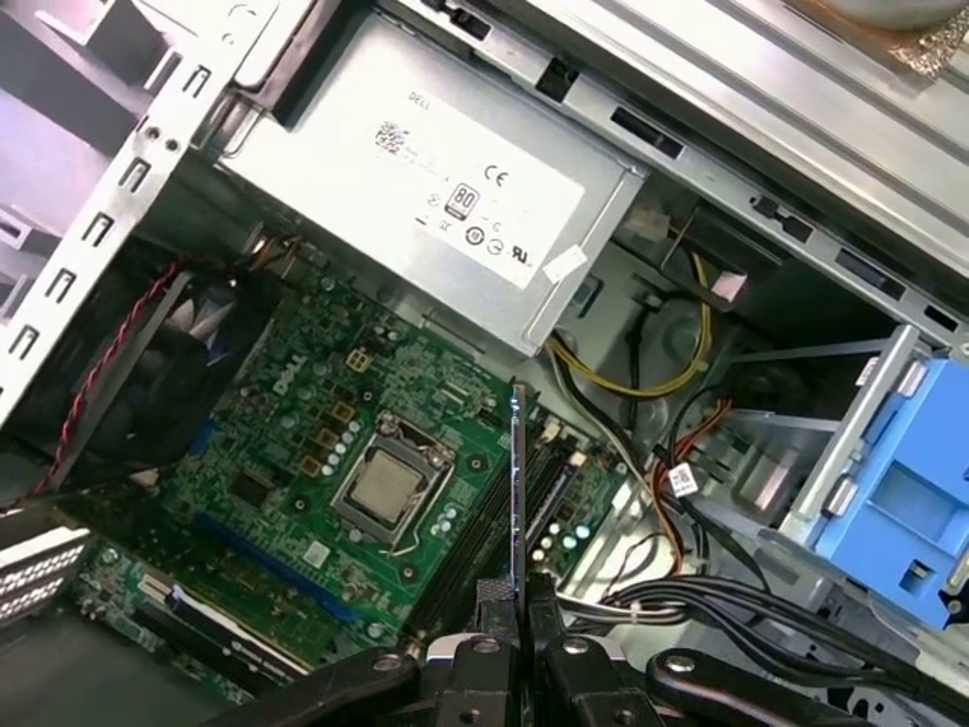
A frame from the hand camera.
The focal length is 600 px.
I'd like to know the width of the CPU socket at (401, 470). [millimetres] Around 48 mm across.
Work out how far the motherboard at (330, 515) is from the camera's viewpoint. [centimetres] Approximately 35.1 cm.
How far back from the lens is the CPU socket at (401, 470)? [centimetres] Approximately 34.6 cm.
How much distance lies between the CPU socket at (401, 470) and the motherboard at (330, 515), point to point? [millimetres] It comes to 51 mm.
